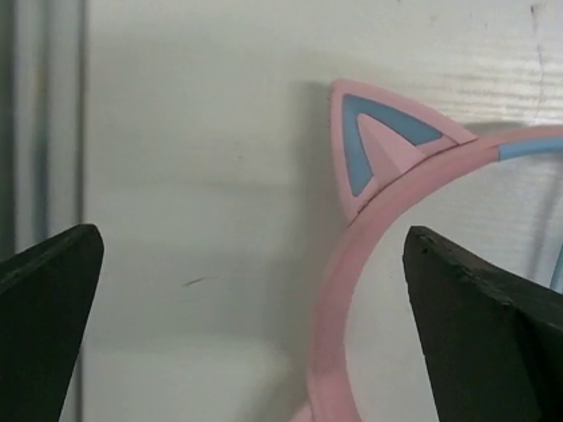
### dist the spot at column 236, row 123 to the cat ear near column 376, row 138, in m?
0.063 m

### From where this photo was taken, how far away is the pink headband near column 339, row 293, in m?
0.198 m

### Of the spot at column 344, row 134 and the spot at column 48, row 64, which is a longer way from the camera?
the spot at column 48, row 64

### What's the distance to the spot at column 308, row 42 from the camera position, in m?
0.207 m

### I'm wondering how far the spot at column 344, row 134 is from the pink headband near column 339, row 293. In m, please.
0.059 m

